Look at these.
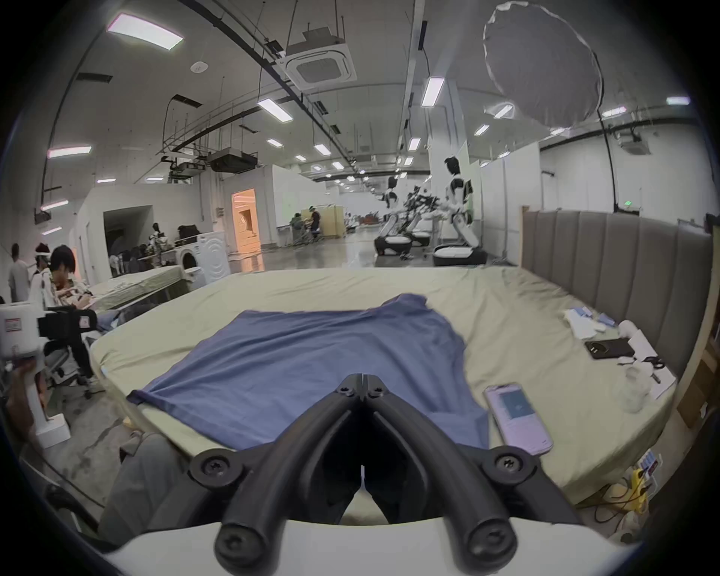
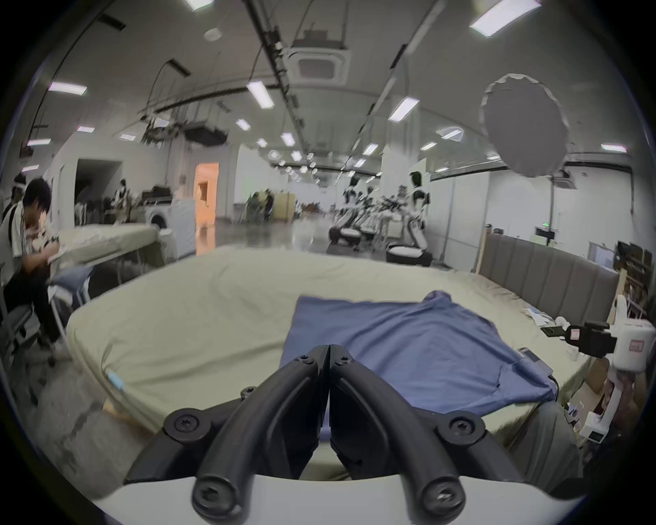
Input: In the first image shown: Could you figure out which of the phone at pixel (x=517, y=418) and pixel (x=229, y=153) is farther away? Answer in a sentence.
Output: Pixel (x=229, y=153) is deeper.
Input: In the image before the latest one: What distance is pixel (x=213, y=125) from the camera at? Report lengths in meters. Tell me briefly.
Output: Depth: 3.41 metres.
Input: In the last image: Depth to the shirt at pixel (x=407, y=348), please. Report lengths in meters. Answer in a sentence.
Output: It's roughly 0.41 metres from the lens.
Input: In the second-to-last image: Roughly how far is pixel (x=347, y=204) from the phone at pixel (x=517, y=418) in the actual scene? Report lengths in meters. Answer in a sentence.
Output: I'd say 8.71 metres.
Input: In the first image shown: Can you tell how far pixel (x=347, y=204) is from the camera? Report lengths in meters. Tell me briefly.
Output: Somewhere near 8.14 metres.
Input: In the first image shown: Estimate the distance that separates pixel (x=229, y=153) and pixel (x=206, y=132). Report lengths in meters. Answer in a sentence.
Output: That's roughly 1.44 metres.
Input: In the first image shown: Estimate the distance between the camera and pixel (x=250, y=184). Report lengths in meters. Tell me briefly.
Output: Looks like 6.69 metres.
